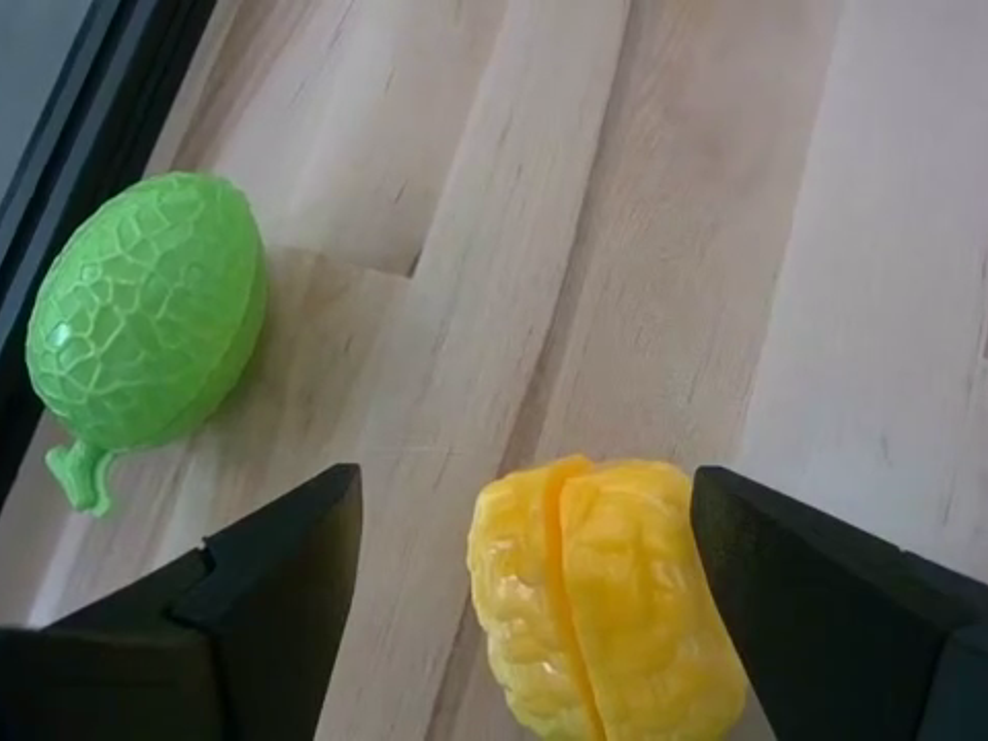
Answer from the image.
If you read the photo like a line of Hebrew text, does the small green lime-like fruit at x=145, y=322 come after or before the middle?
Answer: after
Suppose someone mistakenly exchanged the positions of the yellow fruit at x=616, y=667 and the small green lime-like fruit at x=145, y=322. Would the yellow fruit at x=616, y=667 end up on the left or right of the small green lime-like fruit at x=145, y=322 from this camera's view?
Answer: left
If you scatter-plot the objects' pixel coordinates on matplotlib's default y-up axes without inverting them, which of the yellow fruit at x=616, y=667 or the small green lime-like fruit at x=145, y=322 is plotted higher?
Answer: the yellow fruit
